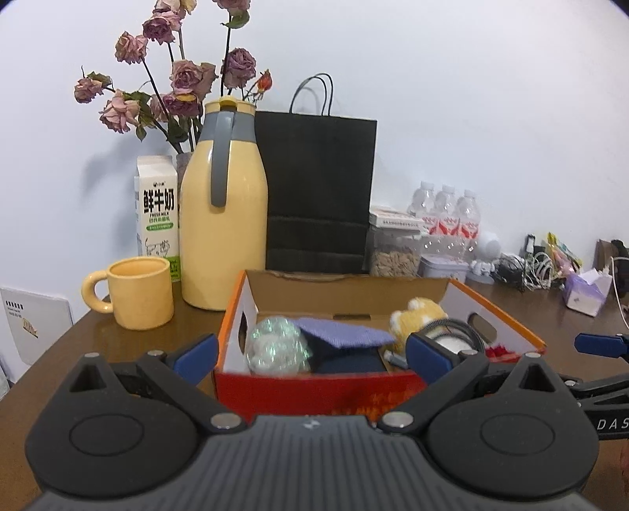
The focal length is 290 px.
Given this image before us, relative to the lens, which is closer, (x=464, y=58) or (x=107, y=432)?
(x=107, y=432)

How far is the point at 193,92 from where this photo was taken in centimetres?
38.2

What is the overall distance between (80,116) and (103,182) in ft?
0.701

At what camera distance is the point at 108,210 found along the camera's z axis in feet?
1.973

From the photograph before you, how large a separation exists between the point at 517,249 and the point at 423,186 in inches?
15.84

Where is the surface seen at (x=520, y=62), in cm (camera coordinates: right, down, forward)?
(63.2, -61.0, 56.1)

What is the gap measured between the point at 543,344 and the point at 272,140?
52.9 centimetres

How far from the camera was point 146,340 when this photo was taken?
320 millimetres

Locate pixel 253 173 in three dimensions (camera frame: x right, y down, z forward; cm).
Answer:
(-8.5, -12.8, 40.3)

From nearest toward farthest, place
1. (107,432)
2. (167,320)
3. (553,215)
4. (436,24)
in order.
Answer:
(107,432), (167,320), (436,24), (553,215)

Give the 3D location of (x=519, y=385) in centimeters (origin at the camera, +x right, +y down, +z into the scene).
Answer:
(6.2, 3.7, 6.7)

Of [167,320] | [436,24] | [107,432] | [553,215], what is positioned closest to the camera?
[107,432]

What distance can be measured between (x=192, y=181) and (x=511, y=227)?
0.821m

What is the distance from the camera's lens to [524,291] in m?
0.624

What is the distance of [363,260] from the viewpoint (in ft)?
1.962

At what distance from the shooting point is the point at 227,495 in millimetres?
37

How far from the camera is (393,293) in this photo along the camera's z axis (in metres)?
0.436

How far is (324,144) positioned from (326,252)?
0.672ft

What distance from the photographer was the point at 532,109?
0.609 metres

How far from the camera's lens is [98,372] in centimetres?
7.0

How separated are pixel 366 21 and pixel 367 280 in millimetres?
620

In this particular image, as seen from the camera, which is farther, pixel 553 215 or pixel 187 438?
pixel 553 215

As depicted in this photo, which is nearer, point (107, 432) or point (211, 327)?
point (107, 432)
